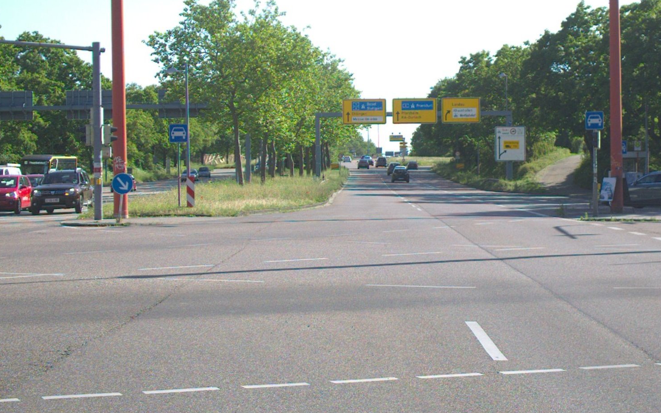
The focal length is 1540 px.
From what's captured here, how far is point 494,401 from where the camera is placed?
414 inches

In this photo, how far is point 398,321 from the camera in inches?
619

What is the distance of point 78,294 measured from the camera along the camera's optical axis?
1896 centimetres

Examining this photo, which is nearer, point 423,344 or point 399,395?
point 399,395

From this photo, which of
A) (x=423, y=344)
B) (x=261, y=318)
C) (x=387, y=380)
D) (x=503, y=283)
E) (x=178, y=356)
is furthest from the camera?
(x=503, y=283)

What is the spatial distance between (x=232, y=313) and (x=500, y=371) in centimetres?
508

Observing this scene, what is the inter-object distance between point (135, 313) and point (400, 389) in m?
6.00

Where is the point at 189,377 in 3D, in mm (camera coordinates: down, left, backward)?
(1288, 1069, -11667)

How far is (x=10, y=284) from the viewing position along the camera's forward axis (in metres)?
20.6

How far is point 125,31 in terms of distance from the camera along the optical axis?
4786 cm

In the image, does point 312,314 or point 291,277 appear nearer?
point 312,314

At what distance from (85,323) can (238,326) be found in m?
1.59

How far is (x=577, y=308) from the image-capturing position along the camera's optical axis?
17372 mm

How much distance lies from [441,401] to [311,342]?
11.0 ft

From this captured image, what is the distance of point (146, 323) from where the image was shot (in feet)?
50.8

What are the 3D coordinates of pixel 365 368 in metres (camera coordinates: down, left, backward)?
(1.27, -0.28, -12.13)

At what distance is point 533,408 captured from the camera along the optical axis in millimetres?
10387

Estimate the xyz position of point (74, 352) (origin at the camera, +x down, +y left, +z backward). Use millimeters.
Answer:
(1230, 2176, -13087)

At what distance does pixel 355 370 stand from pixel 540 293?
7.63 metres

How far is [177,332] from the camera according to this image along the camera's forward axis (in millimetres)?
14567

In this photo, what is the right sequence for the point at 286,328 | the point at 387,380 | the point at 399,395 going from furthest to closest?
the point at 286,328
the point at 387,380
the point at 399,395

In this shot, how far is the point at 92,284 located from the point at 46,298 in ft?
6.30

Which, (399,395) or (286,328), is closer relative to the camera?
(399,395)
